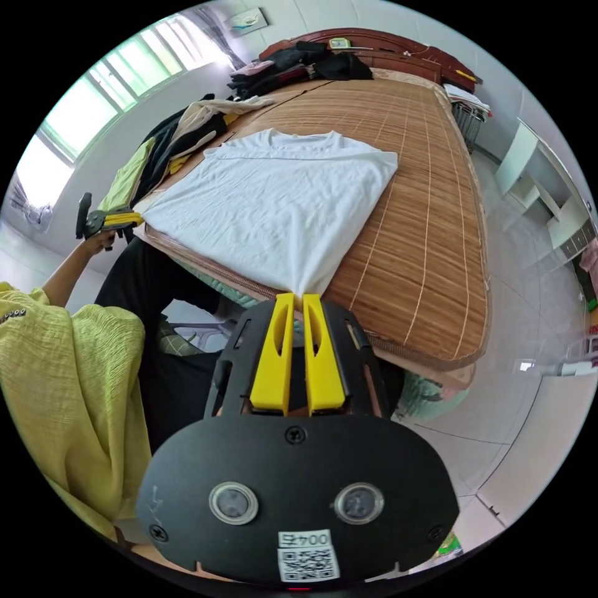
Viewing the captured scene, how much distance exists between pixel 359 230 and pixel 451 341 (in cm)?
16.4

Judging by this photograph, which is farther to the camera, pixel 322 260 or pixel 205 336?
pixel 205 336

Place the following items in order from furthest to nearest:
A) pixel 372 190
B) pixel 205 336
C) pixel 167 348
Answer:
pixel 205 336 > pixel 167 348 > pixel 372 190

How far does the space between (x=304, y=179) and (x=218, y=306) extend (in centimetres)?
68.3

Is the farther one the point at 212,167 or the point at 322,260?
the point at 212,167

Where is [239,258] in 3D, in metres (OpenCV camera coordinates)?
(-0.073, -0.055, 0.197)

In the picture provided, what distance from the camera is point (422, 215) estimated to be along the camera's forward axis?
20.0cm

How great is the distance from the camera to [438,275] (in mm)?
163

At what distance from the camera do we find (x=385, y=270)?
0.174 metres

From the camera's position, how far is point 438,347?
14.4cm

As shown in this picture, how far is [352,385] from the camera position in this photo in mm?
64

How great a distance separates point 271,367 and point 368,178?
0.299 meters

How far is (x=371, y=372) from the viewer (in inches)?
2.74

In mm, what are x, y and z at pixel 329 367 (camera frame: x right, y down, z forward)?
(13, 28, 72)

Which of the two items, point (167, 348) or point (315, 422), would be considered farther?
point (167, 348)

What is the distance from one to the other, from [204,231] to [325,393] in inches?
11.07

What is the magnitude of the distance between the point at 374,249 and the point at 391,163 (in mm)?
214

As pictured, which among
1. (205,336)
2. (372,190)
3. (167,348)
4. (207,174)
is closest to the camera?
(372,190)

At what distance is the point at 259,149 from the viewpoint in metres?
0.330

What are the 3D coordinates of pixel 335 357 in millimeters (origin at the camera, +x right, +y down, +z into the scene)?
(16, 24, 76)

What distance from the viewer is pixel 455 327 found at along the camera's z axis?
14.2 centimetres

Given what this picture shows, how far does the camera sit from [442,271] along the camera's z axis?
0.538ft

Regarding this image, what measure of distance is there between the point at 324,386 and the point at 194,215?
0.347 m
